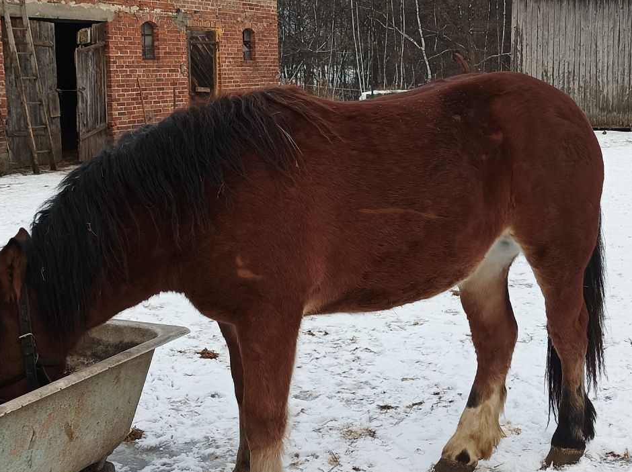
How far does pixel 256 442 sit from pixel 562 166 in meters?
1.75

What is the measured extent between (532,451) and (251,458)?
1459 mm

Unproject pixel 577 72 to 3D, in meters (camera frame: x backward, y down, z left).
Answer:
(-17.28, -3.83, -6.15)

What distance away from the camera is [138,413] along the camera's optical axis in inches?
165

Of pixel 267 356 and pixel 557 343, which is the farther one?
pixel 557 343

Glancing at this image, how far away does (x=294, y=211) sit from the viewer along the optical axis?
285 cm

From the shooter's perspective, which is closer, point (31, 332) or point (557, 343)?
point (31, 332)

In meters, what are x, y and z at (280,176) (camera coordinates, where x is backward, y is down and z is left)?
(-2.87, -0.23, 0.13)

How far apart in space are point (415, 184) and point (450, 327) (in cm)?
251

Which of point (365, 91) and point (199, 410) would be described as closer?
point (199, 410)

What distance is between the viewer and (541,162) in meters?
3.28

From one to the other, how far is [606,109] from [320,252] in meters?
16.1

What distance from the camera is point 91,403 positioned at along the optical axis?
9.48 ft

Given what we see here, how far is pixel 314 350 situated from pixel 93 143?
32.9ft

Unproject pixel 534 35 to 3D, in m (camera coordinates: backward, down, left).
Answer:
(-17.40, -4.73, -5.16)

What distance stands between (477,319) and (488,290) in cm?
15

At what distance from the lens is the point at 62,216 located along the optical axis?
2756 mm

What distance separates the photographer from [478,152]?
322 cm

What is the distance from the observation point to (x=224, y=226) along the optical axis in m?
2.79

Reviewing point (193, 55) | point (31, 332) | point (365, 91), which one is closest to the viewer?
point (31, 332)

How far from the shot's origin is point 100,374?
286 centimetres

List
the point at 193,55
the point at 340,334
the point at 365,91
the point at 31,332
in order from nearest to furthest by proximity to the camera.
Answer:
the point at 31,332
the point at 340,334
the point at 193,55
the point at 365,91

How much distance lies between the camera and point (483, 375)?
3571mm
